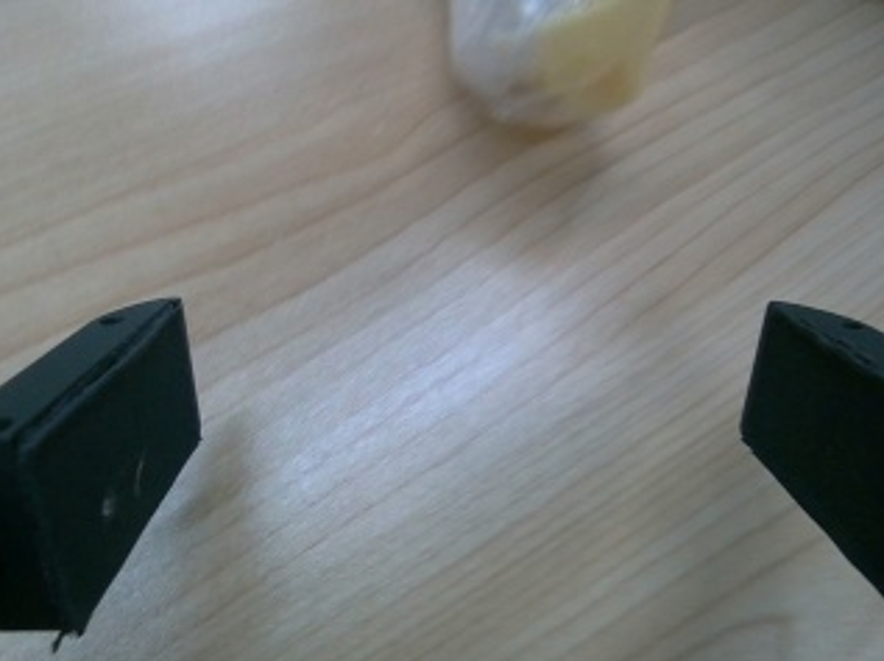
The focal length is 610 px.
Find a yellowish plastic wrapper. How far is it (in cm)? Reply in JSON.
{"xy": [547, 54], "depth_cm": 11.7}
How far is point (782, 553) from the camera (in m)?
0.107
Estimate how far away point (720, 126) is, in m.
0.153
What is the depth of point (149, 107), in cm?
14.1
